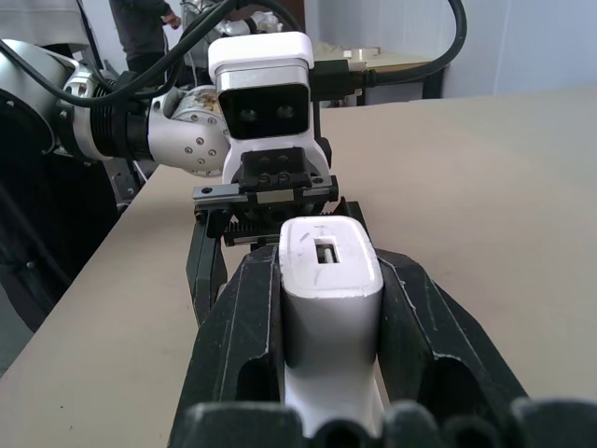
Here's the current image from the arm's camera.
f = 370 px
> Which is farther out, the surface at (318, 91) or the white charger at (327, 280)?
surface at (318, 91)
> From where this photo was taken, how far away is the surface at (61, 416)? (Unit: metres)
0.163
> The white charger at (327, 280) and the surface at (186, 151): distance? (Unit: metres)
0.235
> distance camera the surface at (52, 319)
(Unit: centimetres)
22.5
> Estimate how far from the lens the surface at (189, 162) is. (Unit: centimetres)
29.0
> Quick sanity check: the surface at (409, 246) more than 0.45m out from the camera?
no
